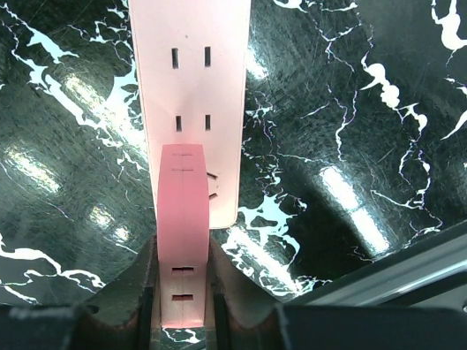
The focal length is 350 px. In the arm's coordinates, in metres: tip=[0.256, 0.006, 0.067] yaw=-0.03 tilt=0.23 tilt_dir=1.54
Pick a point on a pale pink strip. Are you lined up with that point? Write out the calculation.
Pale pink strip: pixel (189, 39)
Where the gripper would land: (183, 245)
Error right in the image ≈ 0.003 m
Error up in the image ≈ 0.077 m
Image right, in the arm's axes = (cos(yaw), sin(yaw)) = (cos(-0.03), sin(-0.03)) = (1.000, -0.030)
Image up, in the arm's axes = (-sin(yaw), cos(yaw)) = (0.030, 1.000)
Move = error right × image right + error up × image up = 0.003 × (1.000, -0.030) + 0.077 × (0.030, 1.000) = (0.005, 0.077) m
Goal = tip + move = (0.256, 0.006) + (0.005, 0.077) = (0.261, 0.083) m
Distance to move = √(0.005² + 0.077²) = 0.077 m
Lined up (within 0.02 m)? 0.077 ≥ 0.02, so no
